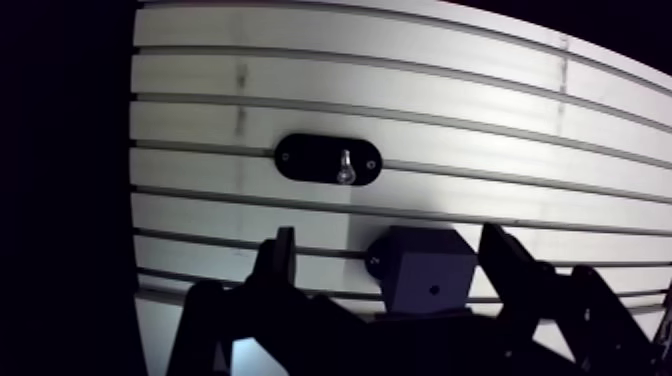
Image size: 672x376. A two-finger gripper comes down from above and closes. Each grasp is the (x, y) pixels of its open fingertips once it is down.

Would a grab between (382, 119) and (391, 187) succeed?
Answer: No

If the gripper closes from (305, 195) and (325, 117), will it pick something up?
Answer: Yes

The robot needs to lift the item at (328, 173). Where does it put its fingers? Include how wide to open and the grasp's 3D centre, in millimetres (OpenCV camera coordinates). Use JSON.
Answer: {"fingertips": [[324, 192], [331, 125]], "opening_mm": 67, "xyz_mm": [7, -31, 370]}

